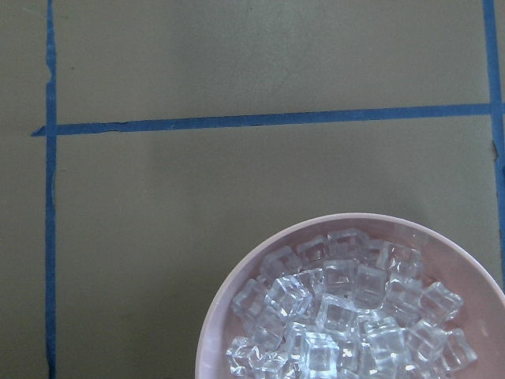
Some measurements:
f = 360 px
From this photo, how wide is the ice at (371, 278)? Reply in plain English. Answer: A gripper closing on the ice at (371, 278) needs an opening of about 0.020 m.
